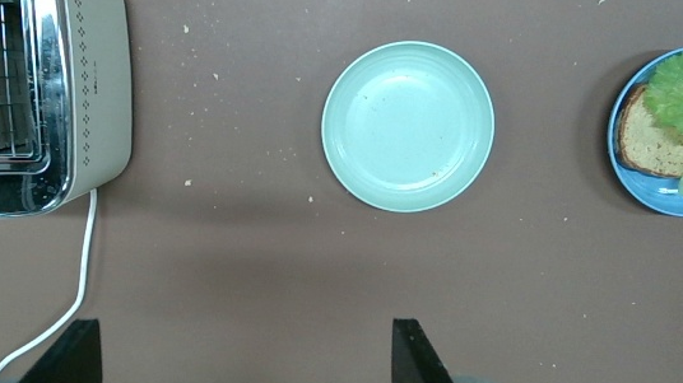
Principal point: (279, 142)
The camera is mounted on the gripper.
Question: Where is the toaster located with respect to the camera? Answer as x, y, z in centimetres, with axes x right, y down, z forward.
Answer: -19.7, -10.5, 40.7

